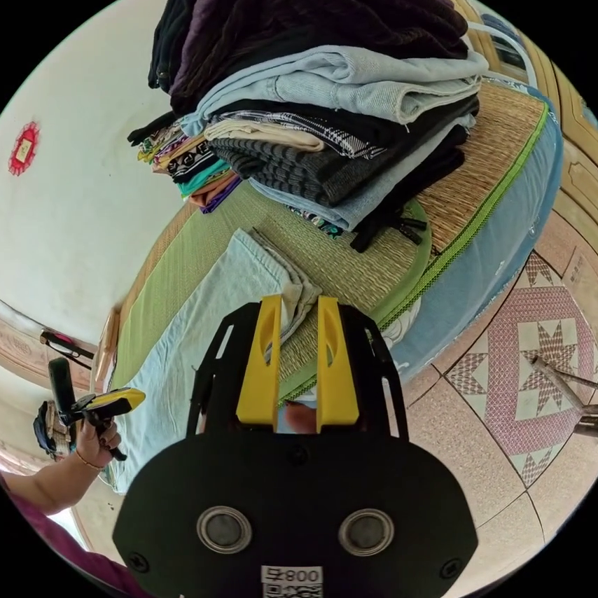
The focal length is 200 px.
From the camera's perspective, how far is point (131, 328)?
2.225 feet

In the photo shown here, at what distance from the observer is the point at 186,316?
0.369m

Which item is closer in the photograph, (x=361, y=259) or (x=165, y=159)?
(x=361, y=259)

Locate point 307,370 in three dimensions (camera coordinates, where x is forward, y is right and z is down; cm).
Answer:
(19.1, 0.8, 7.2)

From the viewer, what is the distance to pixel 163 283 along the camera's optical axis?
0.582 metres

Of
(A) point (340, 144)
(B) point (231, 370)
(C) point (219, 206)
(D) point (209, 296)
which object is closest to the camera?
(B) point (231, 370)

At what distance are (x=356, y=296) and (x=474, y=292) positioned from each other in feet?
0.499

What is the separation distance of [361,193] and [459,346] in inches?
27.03

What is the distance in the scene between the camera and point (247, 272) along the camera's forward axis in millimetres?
305

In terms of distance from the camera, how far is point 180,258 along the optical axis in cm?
56.7

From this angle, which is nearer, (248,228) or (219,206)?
(248,228)

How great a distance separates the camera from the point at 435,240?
0.169m

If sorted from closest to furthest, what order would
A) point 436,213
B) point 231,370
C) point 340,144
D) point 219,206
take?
point 231,370
point 340,144
point 436,213
point 219,206

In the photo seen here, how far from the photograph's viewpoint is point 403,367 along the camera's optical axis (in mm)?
199

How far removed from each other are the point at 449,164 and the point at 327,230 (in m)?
0.194

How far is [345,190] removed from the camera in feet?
0.457

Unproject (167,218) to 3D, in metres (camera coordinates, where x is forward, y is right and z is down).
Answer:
(0.860, -0.701, -0.430)

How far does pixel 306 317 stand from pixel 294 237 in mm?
135

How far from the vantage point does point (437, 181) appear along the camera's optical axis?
0.613ft

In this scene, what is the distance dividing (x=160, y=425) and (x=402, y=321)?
1.548ft

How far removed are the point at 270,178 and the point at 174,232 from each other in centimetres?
71.8

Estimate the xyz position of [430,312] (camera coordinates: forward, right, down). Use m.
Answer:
(0.175, 0.135, 0.013)
